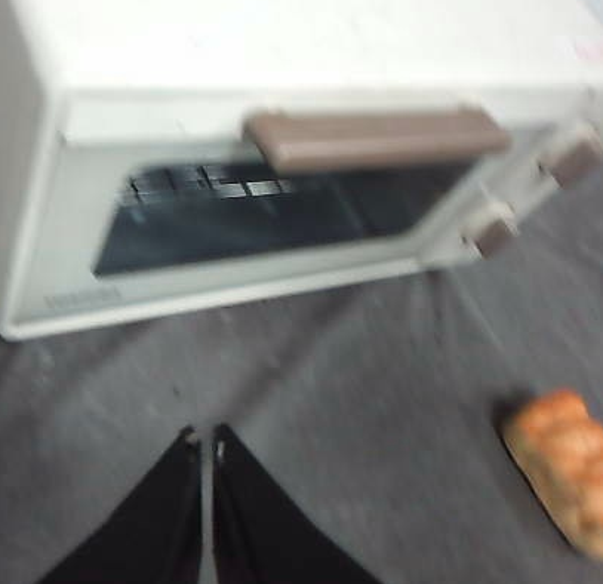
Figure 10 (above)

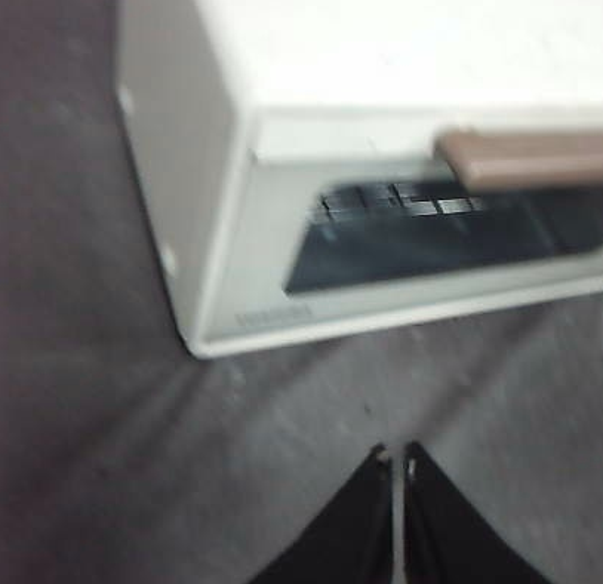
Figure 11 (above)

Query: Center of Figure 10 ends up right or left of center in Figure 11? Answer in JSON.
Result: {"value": "right"}
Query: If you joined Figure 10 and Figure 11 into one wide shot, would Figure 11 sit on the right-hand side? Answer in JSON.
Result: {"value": "no"}
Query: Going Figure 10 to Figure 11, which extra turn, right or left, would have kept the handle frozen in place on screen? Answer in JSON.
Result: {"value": "right"}
